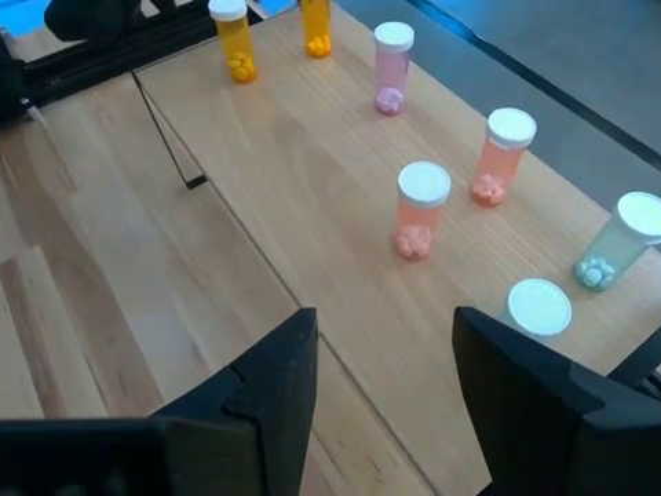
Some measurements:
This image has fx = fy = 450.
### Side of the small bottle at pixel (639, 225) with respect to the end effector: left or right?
Right.

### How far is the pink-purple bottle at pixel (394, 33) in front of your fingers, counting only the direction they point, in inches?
About 9.0 inches.

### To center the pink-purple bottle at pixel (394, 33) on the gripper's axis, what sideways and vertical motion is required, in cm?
1.8 centimetres to the right, then 8.5 centimetres up.

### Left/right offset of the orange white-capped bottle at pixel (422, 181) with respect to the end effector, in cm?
2.6 centimetres to the right.

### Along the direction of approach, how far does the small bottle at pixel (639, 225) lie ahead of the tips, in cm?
About 10.4 centimetres.

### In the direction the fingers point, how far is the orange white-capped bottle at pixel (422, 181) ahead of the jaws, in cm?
About 12.8 centimetres.

